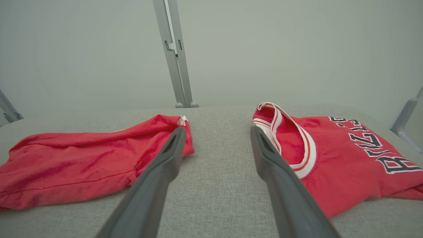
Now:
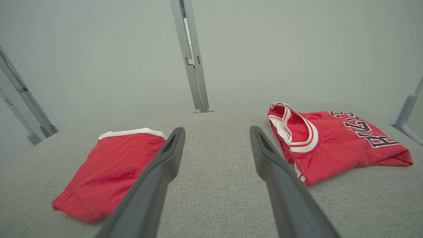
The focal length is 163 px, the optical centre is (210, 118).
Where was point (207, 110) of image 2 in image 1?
[190, 104]
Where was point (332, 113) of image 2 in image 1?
[333, 119]
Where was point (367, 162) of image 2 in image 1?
[380, 195]
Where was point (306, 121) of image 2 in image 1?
[301, 129]
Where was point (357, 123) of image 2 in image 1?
[364, 135]
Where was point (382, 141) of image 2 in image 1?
[399, 165]
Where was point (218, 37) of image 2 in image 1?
[204, 19]
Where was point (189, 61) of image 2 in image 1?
[170, 46]
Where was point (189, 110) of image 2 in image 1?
[170, 103]
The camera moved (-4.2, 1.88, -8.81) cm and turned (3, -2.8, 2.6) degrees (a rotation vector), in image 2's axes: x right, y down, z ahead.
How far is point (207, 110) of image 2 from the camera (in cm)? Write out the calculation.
Match in image 1: (190, 104)
Lens distortion: small
Without the rotation = (190, 104) rotated by (-3, 2.8, -2.6) degrees = (198, 113)
Disparity in x = 198 - 207 = -9 px, too small to triangulate
Depth ~ 85.1 cm
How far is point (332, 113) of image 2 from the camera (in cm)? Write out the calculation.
Match in image 1: (333, 119)
Lens distortion: small
Without the rotation = (333, 119) rotated by (-3, 2.8, -2.6) degrees = (346, 122)
Disparity in x = 346 - 332 = 14 px
Pixels from centre = 346 - 210 = 136 px
Depth = (focal length * move right - pixels from centre * move ahead) / disparity = (163 * (-4.2) - 136 * (-8.81)) / 14 = (-684.6 - (-1198.16)) / 14 = 513.56 / 14 = 36.7 cm
